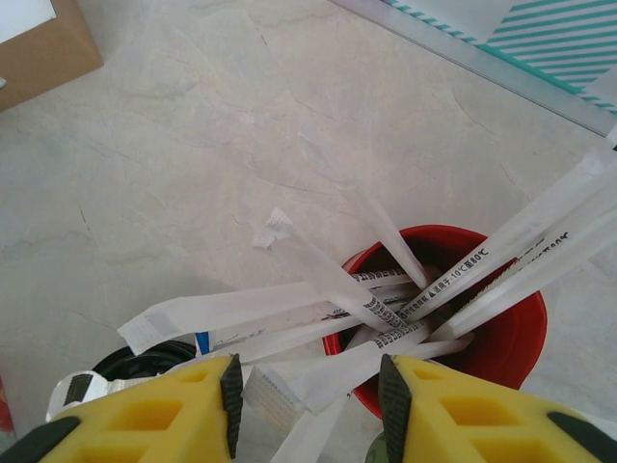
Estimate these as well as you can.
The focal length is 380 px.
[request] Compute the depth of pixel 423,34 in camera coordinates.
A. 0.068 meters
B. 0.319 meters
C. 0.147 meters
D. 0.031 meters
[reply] B
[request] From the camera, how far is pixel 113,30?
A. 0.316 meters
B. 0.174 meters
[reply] A
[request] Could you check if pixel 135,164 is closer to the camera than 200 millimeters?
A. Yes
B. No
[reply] B
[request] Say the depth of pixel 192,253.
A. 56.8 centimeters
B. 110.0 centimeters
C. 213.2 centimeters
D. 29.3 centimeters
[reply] D
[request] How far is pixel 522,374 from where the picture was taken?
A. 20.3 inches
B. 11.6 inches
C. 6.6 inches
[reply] C
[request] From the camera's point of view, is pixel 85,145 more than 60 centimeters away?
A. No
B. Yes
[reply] A
